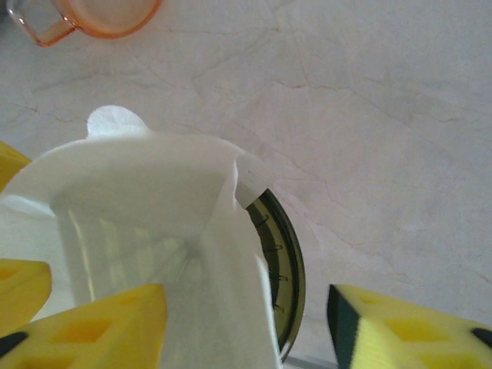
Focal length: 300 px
Depth aside, aligning with the orange cup seen at x=100, y=18 needs a move of 0.133m left and 0.089m up.
The depth of the orange cup seen at x=100, y=18 is 0.274m.
